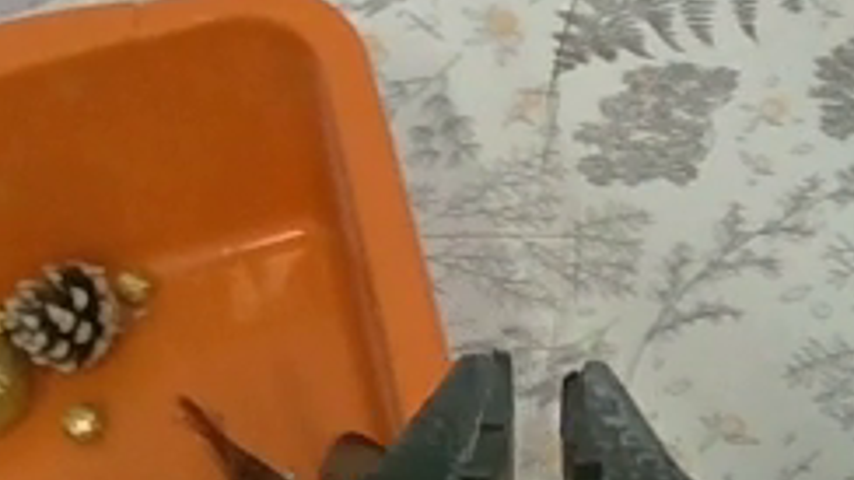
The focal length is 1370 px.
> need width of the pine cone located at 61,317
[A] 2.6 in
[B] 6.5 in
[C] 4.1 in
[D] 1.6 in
[D]
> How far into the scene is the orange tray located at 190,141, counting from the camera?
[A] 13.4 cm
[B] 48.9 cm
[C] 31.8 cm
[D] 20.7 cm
[B]
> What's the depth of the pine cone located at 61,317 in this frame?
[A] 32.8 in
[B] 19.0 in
[B]
